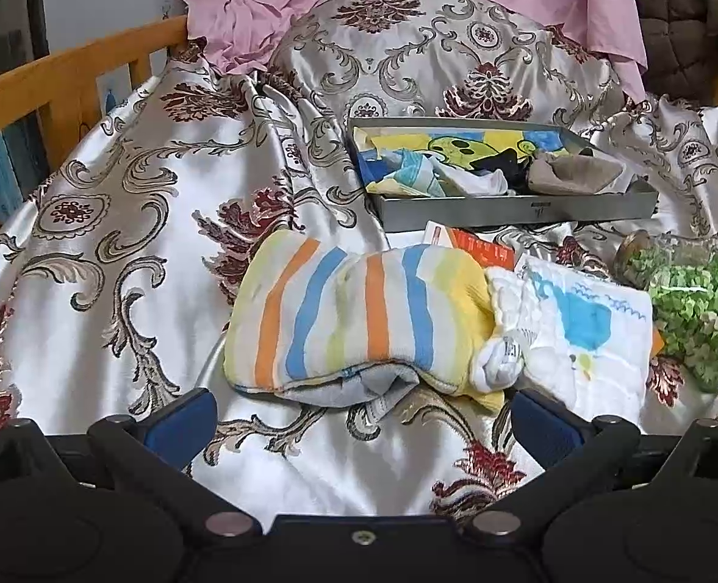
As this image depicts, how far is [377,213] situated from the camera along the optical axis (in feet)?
1.43

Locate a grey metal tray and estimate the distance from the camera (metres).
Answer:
[518,213], 0.445 metres

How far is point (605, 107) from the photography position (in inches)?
27.09

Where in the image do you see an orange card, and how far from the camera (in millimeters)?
(487, 250), 354 millimeters

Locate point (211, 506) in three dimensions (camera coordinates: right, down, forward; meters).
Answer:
(-0.023, 0.034, 0.065)

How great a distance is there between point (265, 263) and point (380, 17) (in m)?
0.64

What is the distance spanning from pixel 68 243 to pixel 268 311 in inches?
6.45

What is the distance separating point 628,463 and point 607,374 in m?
0.18

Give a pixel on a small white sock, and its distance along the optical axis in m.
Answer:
(499, 360), 0.223 m

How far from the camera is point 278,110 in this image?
22.64 inches

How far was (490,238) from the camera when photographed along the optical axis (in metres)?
0.44

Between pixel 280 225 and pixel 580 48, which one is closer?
pixel 280 225

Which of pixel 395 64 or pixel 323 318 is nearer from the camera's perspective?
pixel 323 318

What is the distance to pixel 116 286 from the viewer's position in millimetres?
258

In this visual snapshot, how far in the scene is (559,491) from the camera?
68 millimetres

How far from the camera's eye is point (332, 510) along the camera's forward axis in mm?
198

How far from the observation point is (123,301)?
0.827 ft

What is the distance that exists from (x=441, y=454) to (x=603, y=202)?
15.02 inches

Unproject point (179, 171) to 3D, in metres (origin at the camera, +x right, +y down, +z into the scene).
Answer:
(-0.158, -0.105, 0.371)

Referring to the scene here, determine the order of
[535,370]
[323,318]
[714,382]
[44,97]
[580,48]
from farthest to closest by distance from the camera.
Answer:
1. [580,48]
2. [44,97]
3. [714,382]
4. [323,318]
5. [535,370]
